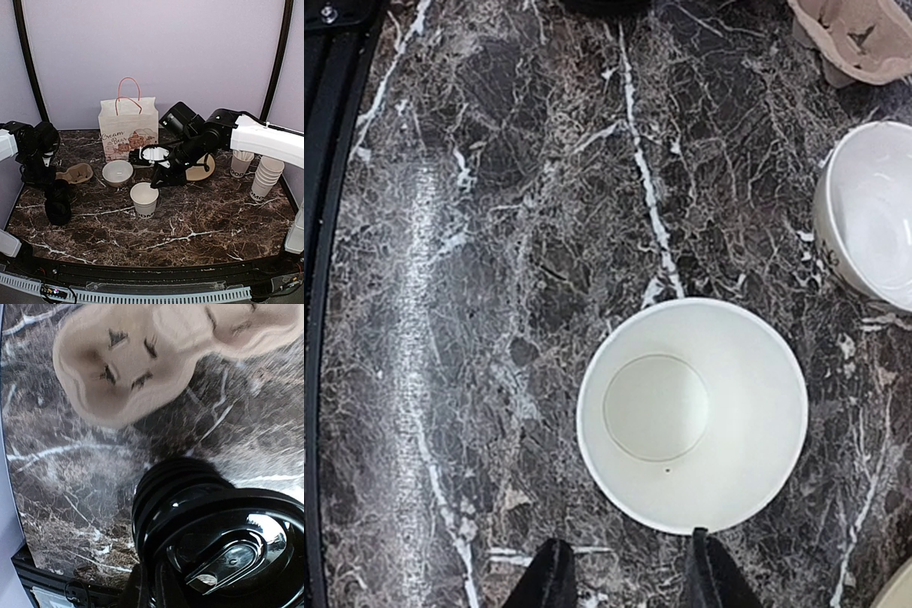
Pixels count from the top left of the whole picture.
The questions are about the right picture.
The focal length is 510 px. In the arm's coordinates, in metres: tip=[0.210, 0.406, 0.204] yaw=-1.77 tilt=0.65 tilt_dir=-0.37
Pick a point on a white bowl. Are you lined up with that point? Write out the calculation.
White bowl: pixel (902, 218)
Going straight down, the gripper lands at: (603, 490)
Offset right in the picture ~ 0.204 m
Offset up in the picture ~ 0.144 m
Picture right, in the arm's axes = (cos(yaw), sin(yaw)) = (cos(-1.77), sin(-1.77)) = (-0.198, -0.980)
Picture up, in the arm's axes = (-sin(yaw), cos(yaw)) = (0.980, -0.198)
Move = offset right * picture right + offset up * picture up = 0.204 * (-0.198, -0.980) + 0.144 * (0.980, -0.198) = (0.101, -0.228) m
New position = tip + move = (0.210, 0.406) + (0.101, -0.228) = (0.311, 0.178) m
Distance to move = sqrt(0.101**2 + (-0.228)**2) = 0.249 m
Lined up (within 0.02 m)? 0.249 >= 0.02, so no
